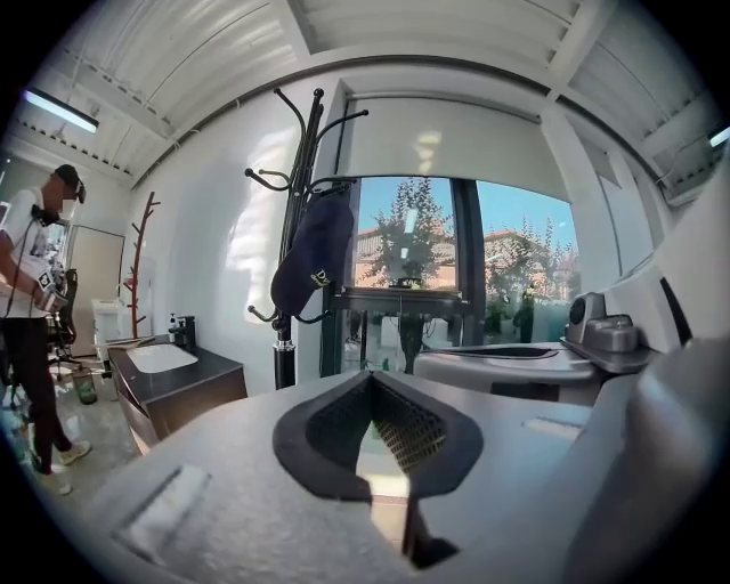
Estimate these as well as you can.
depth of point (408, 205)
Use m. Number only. 0.893
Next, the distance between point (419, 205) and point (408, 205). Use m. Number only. 0.058
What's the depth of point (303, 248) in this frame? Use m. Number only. 0.316
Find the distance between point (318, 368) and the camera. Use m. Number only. 0.822
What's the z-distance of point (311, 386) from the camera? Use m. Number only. 0.085
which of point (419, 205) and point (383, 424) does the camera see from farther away point (419, 205)
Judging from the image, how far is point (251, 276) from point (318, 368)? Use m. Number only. 0.554
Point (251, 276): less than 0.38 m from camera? No
